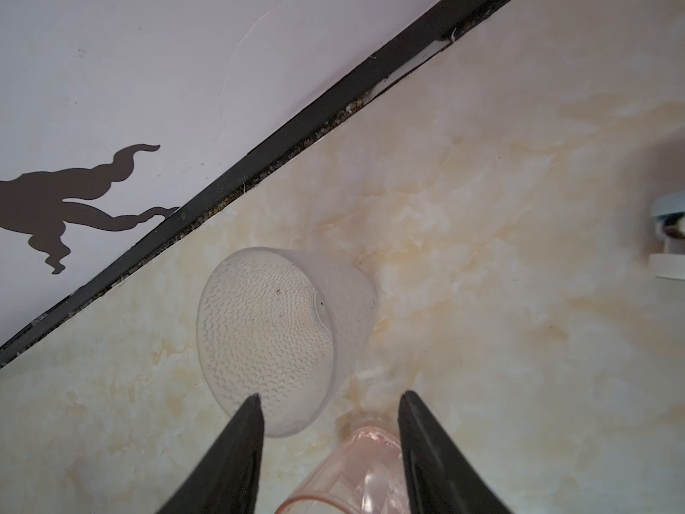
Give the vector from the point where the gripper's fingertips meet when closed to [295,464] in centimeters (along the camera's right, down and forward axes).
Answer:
(-3.3, 10.8, 14.0)

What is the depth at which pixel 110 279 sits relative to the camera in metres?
0.360

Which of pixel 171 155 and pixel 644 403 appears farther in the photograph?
pixel 171 155

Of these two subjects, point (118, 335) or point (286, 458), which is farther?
point (118, 335)

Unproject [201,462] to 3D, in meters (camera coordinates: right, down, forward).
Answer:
(-0.033, 0.045, 0.068)

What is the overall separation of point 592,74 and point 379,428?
0.236 meters

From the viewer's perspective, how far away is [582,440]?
163 mm

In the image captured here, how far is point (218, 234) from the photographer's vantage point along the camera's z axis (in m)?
0.266

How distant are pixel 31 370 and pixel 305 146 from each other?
1.746ft

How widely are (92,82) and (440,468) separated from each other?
0.258 meters

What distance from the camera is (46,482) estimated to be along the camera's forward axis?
40.3cm

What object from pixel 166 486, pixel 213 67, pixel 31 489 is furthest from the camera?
pixel 31 489

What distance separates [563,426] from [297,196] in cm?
21.5

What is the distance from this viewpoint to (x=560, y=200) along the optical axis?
163mm

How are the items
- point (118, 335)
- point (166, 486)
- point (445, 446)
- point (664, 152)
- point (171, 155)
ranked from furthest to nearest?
point (118, 335) → point (166, 486) → point (171, 155) → point (664, 152) → point (445, 446)

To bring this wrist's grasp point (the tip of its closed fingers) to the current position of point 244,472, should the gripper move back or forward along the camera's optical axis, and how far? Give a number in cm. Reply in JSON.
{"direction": "back", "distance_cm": 2.0}

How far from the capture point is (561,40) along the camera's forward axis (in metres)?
0.161

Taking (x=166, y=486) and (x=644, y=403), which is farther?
(x=166, y=486)

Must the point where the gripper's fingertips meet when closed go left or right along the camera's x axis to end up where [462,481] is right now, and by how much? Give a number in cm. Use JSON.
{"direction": "right", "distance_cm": 3.0}

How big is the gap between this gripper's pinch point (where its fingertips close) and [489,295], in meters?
0.126

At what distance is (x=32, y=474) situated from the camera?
1.383 ft

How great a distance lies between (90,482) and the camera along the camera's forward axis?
0.357m

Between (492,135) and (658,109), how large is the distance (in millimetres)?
72

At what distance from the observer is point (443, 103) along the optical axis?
0.609ft

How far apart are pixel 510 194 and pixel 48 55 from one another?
0.909 feet

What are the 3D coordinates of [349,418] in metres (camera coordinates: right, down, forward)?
(0.005, 0.110, 0.216)

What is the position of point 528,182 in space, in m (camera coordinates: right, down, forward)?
(0.106, -0.040, 0.169)
